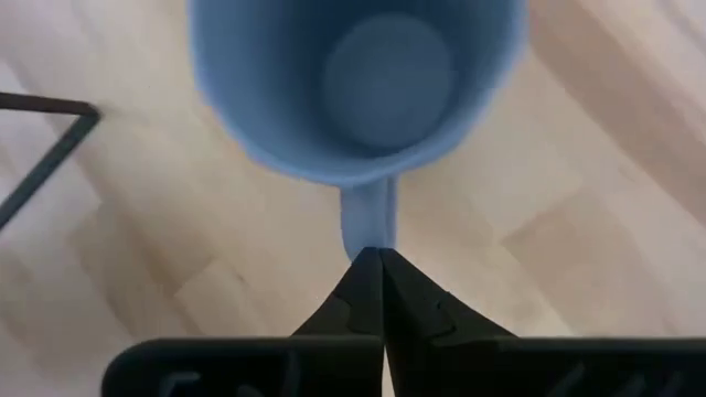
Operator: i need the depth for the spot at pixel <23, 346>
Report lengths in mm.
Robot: approximately 260mm
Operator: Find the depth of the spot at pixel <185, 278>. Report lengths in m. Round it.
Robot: approximately 0.22m
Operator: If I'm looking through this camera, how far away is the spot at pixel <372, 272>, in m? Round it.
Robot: approximately 0.09m
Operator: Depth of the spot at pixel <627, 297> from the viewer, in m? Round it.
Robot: approximately 0.17m
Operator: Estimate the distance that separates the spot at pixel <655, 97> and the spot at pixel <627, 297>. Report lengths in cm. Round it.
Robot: approximately 9cm
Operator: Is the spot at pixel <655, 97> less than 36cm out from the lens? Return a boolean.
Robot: true
